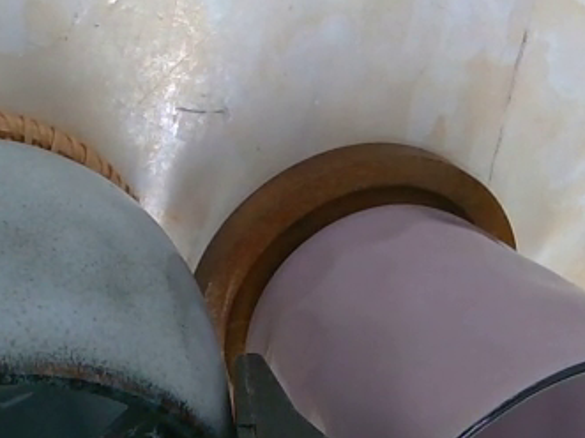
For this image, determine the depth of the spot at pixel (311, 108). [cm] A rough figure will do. about 19 cm
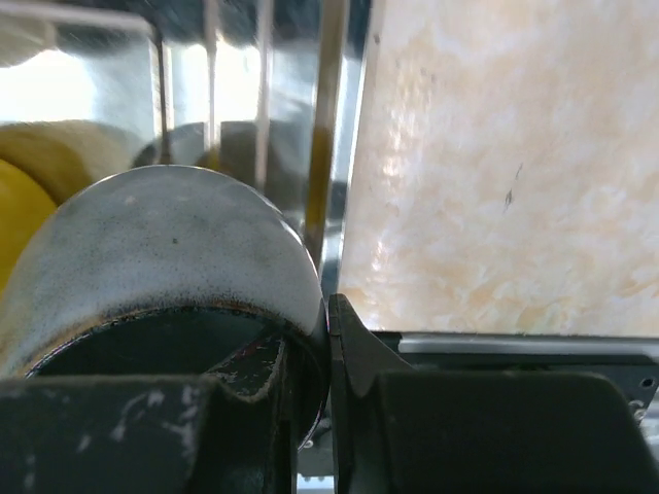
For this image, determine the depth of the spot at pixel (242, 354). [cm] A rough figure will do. about 9 cm
